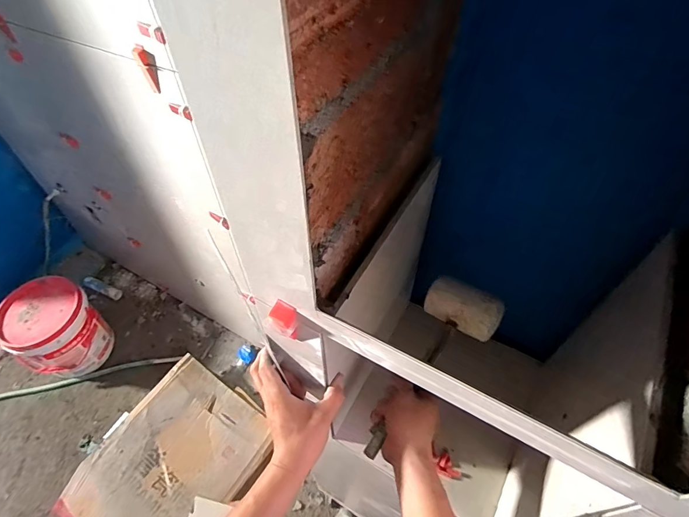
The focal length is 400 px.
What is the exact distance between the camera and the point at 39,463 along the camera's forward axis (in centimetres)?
137.7

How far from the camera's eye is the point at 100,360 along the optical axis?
157.7cm

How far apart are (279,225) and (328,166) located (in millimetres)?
56

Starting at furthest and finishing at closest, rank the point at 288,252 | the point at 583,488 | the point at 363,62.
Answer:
the point at 583,488 → the point at 288,252 → the point at 363,62

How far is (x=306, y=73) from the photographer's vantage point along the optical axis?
0.729 ft

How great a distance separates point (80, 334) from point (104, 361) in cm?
21.6

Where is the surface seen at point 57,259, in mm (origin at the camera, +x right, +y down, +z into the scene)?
(-1413, 5, 1863)

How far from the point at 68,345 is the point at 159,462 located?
0.549 m

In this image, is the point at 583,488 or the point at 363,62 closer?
the point at 363,62

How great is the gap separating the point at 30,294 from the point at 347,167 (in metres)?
1.612

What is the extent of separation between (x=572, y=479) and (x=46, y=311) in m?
1.618

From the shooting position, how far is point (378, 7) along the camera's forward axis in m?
0.263

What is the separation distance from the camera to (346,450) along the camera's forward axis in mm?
1373

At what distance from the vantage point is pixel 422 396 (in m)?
0.523

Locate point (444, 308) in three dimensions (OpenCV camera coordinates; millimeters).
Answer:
(148, 76, 617)

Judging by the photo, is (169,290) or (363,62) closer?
(363,62)

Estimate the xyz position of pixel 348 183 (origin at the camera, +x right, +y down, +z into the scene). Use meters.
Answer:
(0.003, -0.063, 0.341)

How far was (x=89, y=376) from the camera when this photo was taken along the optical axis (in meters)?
1.549

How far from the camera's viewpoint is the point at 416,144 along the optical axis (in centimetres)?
47.9

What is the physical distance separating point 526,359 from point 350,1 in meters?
0.715

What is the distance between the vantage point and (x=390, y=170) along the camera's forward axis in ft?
1.426

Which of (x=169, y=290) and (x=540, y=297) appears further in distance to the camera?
(x=169, y=290)

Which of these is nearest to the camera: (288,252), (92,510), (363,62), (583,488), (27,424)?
(363,62)
